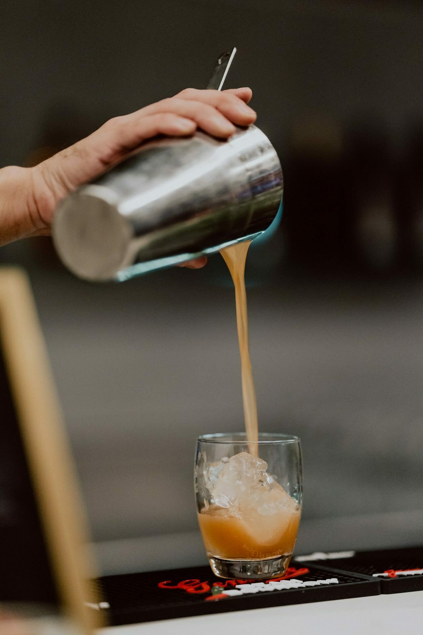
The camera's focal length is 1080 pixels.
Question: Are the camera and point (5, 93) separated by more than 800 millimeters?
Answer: Yes

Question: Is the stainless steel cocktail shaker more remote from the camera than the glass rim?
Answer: No

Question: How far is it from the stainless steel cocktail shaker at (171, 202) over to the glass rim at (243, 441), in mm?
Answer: Straight line: 300 millimeters.

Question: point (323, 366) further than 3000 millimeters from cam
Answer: No

